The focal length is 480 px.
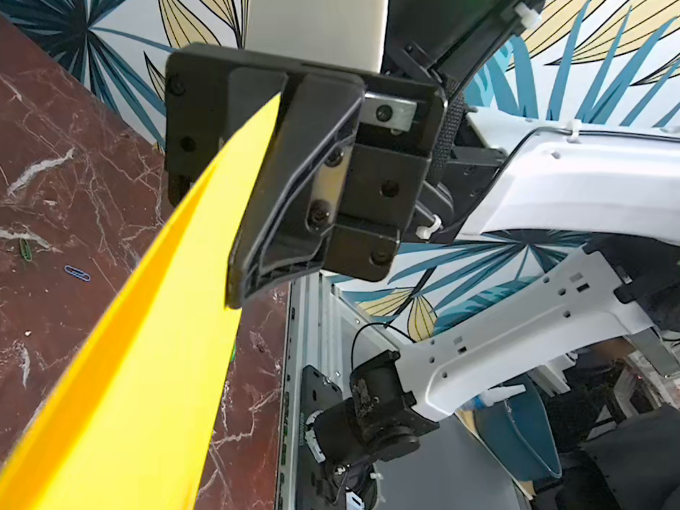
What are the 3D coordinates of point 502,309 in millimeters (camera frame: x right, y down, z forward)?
(139, 48, 502)

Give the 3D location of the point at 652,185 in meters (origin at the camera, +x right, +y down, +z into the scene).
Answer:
(0.180, -0.038, 0.361)

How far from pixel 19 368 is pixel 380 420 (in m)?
0.35

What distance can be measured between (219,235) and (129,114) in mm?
660

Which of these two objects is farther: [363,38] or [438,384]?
[438,384]

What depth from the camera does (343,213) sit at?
20.3cm

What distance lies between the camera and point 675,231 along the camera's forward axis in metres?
0.40

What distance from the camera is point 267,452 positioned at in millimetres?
522

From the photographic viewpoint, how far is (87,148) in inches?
21.54

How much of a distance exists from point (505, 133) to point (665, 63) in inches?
18.41

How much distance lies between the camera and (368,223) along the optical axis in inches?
8.03

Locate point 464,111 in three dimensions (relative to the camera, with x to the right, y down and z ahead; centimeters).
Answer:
(6.9, -8.1, 33.4)

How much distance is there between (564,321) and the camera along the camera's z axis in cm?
46.4

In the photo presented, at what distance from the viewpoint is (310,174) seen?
14.9cm

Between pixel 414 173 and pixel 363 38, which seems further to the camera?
pixel 414 173

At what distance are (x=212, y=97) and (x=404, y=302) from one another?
756 mm

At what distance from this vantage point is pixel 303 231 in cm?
17.1

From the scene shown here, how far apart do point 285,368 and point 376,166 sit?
1.570ft

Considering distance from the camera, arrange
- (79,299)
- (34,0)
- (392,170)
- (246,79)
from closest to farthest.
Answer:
(246,79), (392,170), (79,299), (34,0)

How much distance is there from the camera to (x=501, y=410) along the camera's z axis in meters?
0.96

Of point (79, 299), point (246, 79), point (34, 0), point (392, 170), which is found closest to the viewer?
point (246, 79)

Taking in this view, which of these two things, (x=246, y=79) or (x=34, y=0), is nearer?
(x=246, y=79)

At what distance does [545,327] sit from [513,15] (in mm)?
286
